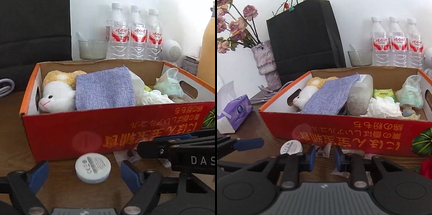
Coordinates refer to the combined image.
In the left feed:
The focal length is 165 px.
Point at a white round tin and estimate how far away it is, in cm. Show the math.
Pixel: (93, 168)
Opposite edges: (75, 168), (111, 168)
Span in the image = 111 - 75 = 36 px
True span ~ 4.1 cm
Distance from the camera = focal length * true span / span in the image = 165 * 4.1 / 36 = 18.8 cm
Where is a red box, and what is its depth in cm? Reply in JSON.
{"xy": [120, 134], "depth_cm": 19.1}
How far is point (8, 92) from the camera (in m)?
0.366
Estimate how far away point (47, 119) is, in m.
0.160
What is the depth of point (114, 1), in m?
0.398
